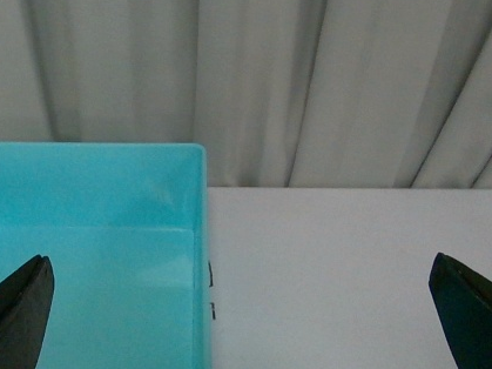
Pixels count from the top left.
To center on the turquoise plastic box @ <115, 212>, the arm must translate left.
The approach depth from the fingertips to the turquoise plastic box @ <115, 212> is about 32.7 cm.
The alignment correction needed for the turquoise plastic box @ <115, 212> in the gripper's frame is 9.0 cm left and 22.7 cm down.
